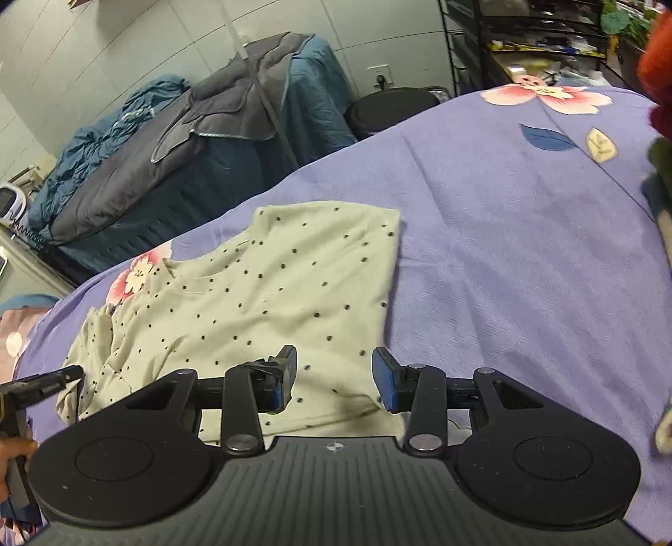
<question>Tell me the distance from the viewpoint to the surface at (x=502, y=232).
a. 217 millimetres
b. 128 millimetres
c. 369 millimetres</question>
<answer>a.</answer>
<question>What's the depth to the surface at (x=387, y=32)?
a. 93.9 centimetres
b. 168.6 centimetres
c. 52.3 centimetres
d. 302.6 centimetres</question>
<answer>a.</answer>
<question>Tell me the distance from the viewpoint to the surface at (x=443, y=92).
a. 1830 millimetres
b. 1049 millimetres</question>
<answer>b.</answer>
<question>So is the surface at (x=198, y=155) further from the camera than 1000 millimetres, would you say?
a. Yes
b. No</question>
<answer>b.</answer>
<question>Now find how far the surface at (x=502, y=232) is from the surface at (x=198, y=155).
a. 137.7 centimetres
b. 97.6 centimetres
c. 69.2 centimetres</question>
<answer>c.</answer>
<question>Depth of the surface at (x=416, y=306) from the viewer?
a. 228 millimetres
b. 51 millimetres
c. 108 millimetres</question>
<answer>a.</answer>
